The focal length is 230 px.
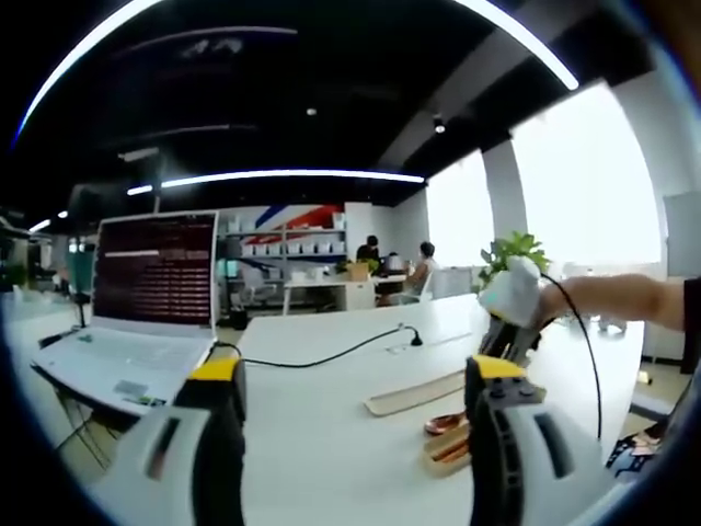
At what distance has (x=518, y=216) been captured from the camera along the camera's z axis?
231.0cm

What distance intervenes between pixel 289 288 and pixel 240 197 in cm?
317.6

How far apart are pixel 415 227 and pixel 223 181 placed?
13.933 feet

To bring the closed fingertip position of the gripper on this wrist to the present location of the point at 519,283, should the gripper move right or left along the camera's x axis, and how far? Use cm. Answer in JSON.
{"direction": "right", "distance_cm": 18.2}

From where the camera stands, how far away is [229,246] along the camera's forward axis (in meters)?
3.32

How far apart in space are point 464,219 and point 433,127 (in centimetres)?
159.0

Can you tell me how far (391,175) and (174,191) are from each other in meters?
4.71

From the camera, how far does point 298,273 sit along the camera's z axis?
3216 millimetres

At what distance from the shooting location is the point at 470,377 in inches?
3.69

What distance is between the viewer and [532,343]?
0.684 ft

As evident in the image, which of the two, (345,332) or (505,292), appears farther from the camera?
(345,332)

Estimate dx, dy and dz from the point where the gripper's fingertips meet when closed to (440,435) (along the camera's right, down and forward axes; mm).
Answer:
(111, 175, 90)

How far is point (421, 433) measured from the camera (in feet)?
0.82

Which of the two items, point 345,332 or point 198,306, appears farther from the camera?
point 345,332

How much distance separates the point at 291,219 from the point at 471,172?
12.832 feet

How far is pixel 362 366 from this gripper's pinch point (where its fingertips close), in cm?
43.4

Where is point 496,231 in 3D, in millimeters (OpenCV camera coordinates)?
(1908, -382, 2687)

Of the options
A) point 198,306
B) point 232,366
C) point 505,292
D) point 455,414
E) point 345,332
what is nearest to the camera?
point 232,366

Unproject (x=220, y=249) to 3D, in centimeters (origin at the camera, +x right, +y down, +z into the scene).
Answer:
(-221.4, -17.1, 325.7)

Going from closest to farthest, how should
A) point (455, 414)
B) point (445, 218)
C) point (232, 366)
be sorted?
point (232, 366) → point (455, 414) → point (445, 218)

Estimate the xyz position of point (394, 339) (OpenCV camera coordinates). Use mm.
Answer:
(122, 254, 697)

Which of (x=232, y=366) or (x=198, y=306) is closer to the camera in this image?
(x=232, y=366)

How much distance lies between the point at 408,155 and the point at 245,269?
402.0 cm

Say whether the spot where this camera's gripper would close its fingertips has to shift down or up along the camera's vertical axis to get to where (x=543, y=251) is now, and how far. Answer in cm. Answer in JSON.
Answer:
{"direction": "up", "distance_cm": 9.0}

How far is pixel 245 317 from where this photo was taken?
3294 mm

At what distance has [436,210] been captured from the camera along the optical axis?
13.774ft

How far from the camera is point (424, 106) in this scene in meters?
2.13
